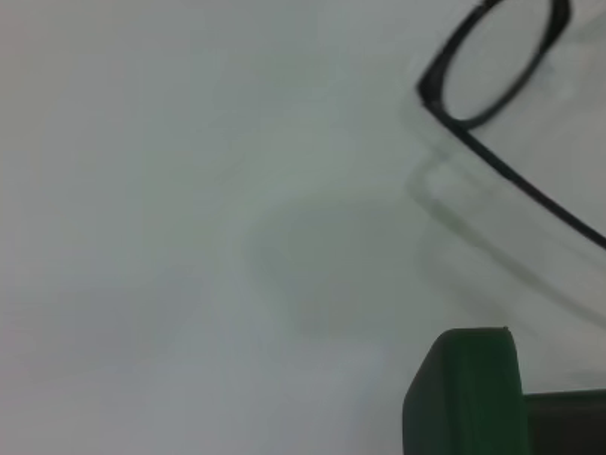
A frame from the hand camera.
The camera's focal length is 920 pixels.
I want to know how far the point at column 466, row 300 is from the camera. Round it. 32 centimeters.
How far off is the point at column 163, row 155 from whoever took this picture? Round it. 39 centimeters.
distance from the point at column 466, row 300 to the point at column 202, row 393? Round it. 10 centimeters.
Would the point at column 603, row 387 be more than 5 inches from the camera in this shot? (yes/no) Yes.
